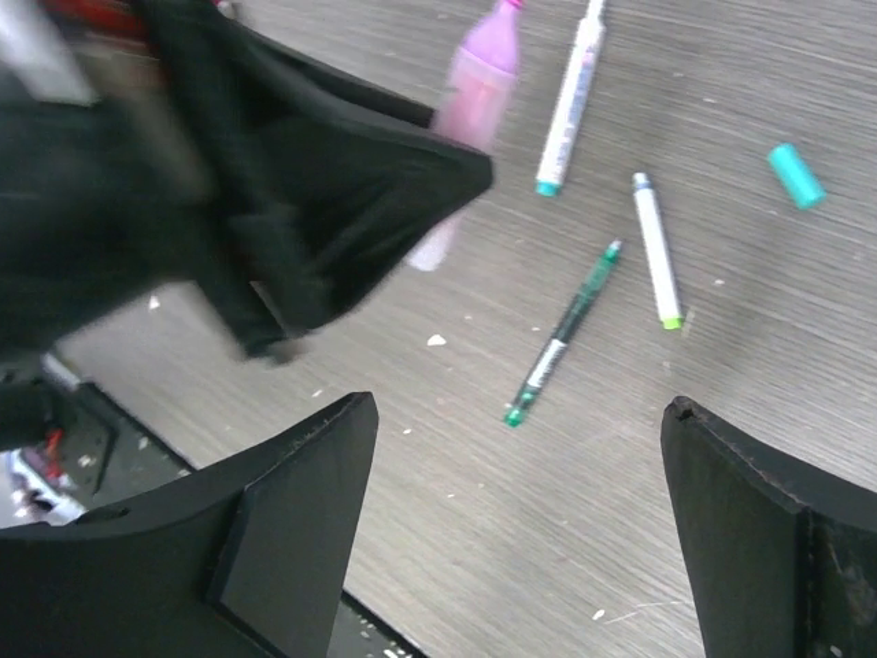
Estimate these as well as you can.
### To swap the places of the dark green pen seen at 583,300 and the teal cap seen at 805,191, which way in the image must the teal cap seen at 805,191 move, left or right?
Left

### Suppose the image is cut down the middle and the two halves trade places. Would the teal cap seen at 805,191 then sit in the right-hand half?
No

### Swinging the camera to the left, is the dark green pen seen at 583,300 lost from view earlier or later than the middle of the current shot?
Earlier

### Using top-left origin pixel coordinates, which of the teal cap seen at 805,191 or the dark green pen seen at 583,300 has the maximum vertical coordinate?
The dark green pen

### With depth measured from the camera, does `depth(the dark green pen seen at 583,300) > depth(the pink pen seen at 483,74)` hold?
Yes

